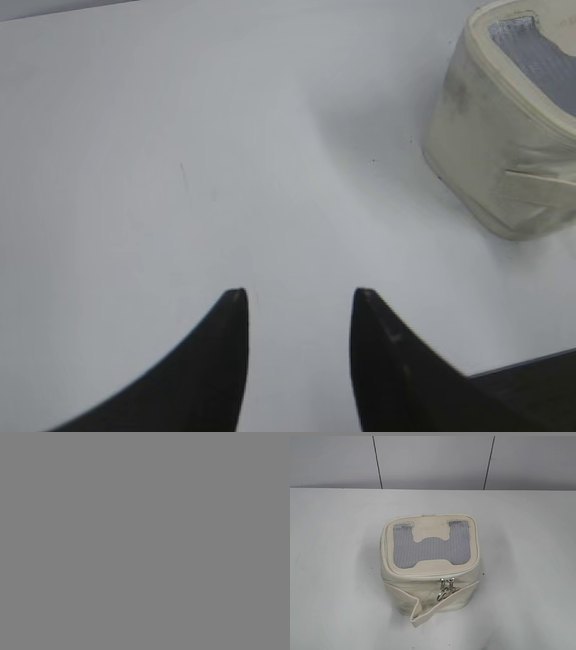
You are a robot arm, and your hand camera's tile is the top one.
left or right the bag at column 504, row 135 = Right
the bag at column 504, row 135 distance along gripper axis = 22.1 cm
